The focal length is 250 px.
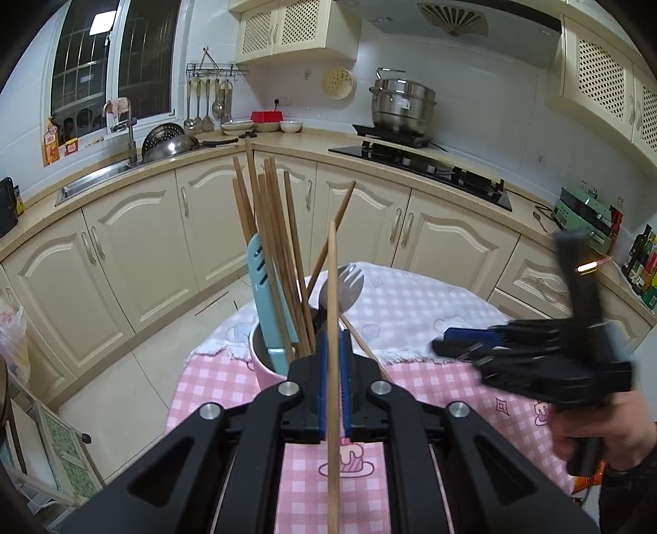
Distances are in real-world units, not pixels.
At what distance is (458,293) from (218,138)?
141.2cm

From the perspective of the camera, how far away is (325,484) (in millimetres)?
182

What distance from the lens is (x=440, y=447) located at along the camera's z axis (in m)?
0.06

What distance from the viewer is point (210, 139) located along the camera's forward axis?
1155 mm

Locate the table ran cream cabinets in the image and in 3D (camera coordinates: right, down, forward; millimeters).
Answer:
[144,255], at (-793, -84, 859)

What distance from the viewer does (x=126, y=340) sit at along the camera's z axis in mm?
886

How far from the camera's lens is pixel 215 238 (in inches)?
46.43

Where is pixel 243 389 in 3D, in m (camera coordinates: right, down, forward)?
(-0.100, 0.131, 0.257)

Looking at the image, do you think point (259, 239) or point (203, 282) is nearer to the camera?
point (259, 239)

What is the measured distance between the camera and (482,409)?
25.0cm

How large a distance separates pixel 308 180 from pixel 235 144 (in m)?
0.41

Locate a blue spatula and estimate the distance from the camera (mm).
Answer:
(267, 304), 203 mm

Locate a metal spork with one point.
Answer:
(343,288)

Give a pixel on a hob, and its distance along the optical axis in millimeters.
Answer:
(423,164), 834 millimeters

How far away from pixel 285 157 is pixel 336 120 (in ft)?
1.98

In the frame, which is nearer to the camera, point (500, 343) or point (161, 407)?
point (500, 343)

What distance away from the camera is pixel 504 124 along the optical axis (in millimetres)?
862

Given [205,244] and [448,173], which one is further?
[205,244]

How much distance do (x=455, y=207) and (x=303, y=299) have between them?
715mm

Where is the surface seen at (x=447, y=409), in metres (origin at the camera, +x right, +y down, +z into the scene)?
(0.036, 0.041, 0.064)

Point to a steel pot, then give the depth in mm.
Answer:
[403,107], 830 mm

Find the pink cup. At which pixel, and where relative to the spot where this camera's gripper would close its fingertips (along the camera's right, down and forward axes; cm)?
[267, 370], offset (-4.6, 3.4, 3.9)

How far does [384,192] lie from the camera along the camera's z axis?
2.836 feet
